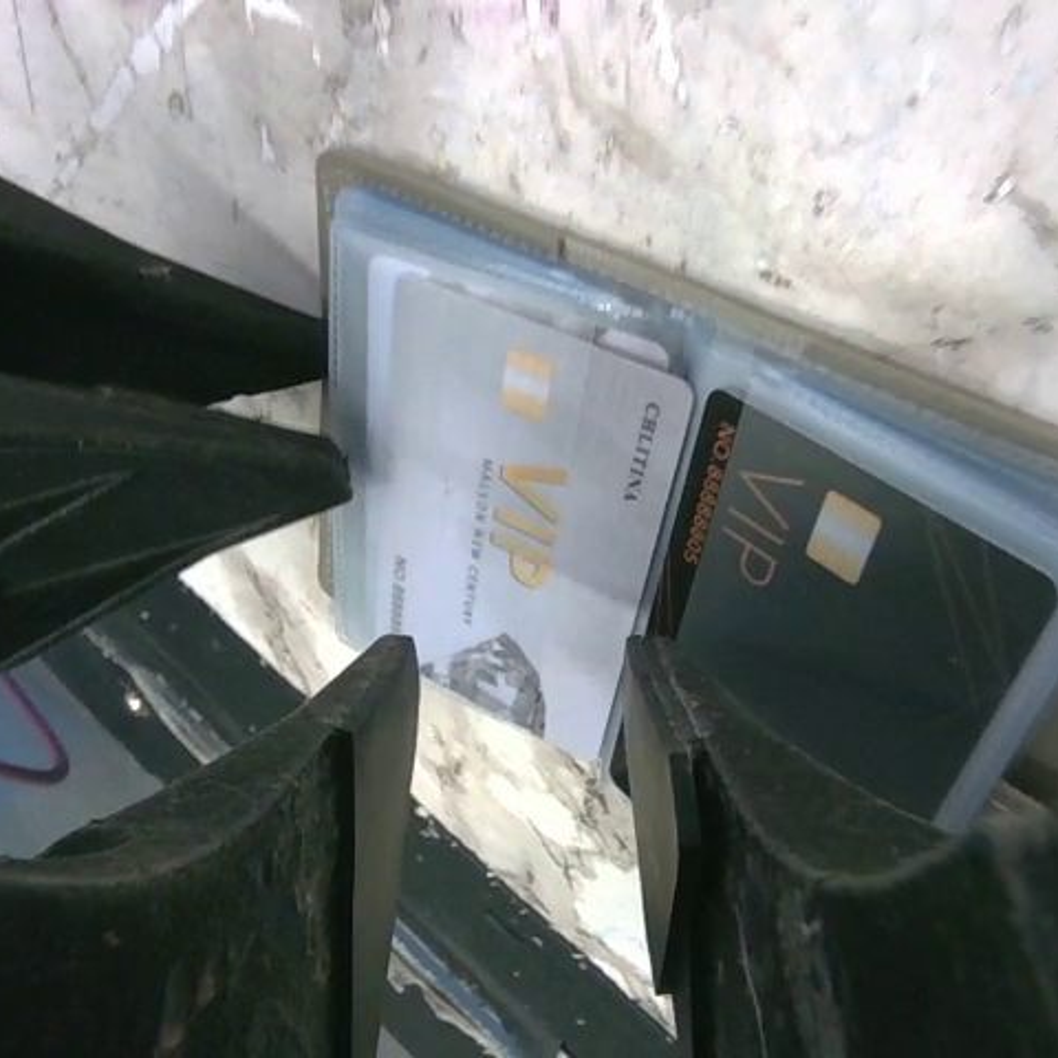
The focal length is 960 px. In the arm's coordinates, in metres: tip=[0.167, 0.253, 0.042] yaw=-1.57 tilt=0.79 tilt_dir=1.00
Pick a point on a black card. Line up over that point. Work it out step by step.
Black card: at (860, 607)
Where the gripper would land: (607, 597)
Error right in the image ~ 0.044 m
Error up in the image ~ 0.016 m
Image right, in the arm's axes = (cos(yaw), sin(yaw)) = (cos(-1.57), sin(-1.57)) = (0.001, -1.000)
Image up, in the arm's axes = (-sin(yaw), cos(yaw)) = (1.000, 0.001)
Move = error right * image right + error up * image up = 0.044 * (0.001, -1.000) + 0.016 * (1.000, 0.001) = (0.016, -0.044) m
New position = tip + move = (0.167, 0.253) + (0.016, -0.044) = (0.183, 0.209) m
Distance to move = sqrt(0.016**2 + (-0.044)**2) = 0.047 m
Already lined up (within 0.02 m)? 0.047 >= 0.02, so no
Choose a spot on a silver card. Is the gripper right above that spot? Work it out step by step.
Silver card: at (508, 508)
Where the gripper would land: (607, 597)
Error right in the image ~ -0.020 m
Error up in the image ~ 0.012 m
Image right, in the arm's axes = (cos(yaw), sin(yaw)) = (cos(-1.57), sin(-1.57)) = (0.001, -1.000)
Image up, in the arm's axes = (-sin(yaw), cos(yaw)) = (1.000, 0.001)
Move = error right * image right + error up * image up = -0.020 * (0.001, -1.000) + 0.012 * (1.000, 0.001) = (0.012, 0.020) m
New position = tip + move = (0.167, 0.253) + (0.012, 0.020) = (0.179, 0.273) m
Distance to move = sqrt(0.012**2 + 0.020**2) = 0.023 m
Lined up (within 0.02 m)? 0.023 >= 0.02, so no
